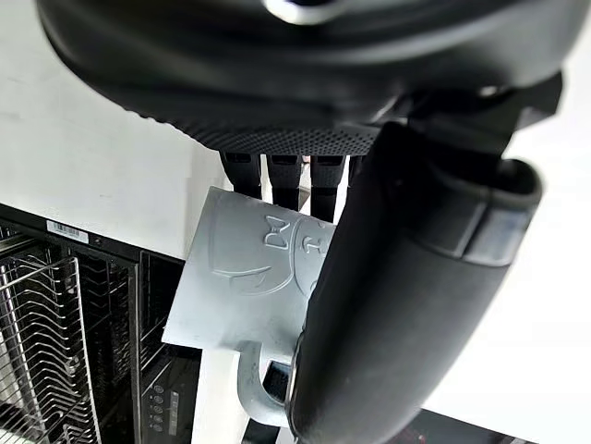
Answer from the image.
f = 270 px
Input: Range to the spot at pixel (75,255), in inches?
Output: Roughly 14.2 inches
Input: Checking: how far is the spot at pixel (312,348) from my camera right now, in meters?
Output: Roughly 0.061 meters
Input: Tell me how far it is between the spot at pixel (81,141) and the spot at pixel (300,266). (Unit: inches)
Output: Roughly 12.0 inches
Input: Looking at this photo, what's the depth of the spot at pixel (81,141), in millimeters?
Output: Roughly 282 millimeters
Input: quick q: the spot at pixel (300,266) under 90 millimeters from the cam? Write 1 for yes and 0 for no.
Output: 0
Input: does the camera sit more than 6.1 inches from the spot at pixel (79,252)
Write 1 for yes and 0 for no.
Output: 1
